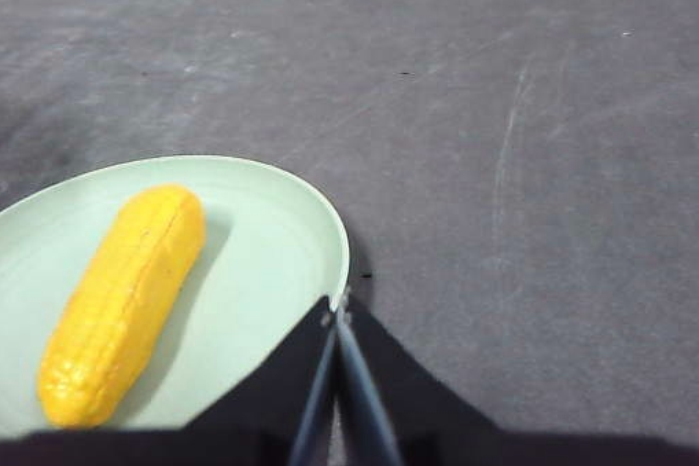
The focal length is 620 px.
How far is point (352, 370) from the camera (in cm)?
10.3
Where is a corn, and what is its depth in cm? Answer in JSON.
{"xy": [99, 349], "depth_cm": 23.4}
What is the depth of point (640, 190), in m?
0.352
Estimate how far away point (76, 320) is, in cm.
24.3
